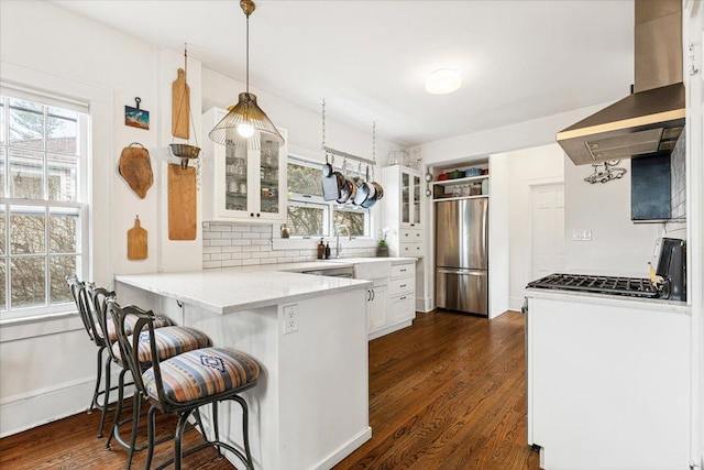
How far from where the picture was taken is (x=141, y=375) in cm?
139

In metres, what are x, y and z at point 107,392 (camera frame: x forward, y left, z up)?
(1.91, 1.39, -0.90)

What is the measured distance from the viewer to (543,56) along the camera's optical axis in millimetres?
2688

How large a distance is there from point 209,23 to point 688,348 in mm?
3171

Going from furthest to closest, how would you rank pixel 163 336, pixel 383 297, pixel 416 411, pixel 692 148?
1. pixel 383 297
2. pixel 416 411
3. pixel 163 336
4. pixel 692 148

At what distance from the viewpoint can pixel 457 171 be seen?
5125 millimetres

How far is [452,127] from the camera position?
4410 mm

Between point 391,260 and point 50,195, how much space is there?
3.11 m

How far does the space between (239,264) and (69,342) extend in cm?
134

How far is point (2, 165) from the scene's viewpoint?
6.68 feet

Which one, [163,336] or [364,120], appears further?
[364,120]

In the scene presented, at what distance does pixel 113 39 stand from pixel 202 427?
2667 mm

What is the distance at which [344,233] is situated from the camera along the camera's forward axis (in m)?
4.34

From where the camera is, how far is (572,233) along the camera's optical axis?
12.3ft

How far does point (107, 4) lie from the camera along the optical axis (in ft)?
6.98

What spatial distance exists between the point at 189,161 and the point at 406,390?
251 cm

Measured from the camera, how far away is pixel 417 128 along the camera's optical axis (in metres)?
4.45

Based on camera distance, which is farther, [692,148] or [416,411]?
[416,411]

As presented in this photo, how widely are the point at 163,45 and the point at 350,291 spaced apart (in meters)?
2.40

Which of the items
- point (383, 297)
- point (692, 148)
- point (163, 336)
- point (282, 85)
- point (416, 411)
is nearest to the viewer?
point (692, 148)

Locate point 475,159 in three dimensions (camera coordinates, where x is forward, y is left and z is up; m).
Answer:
(4.77, -1.76, 1.08)

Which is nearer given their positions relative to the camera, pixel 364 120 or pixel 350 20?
pixel 350 20

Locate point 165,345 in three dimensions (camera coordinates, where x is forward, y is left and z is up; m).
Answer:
(1.72, 0.96, -0.57)
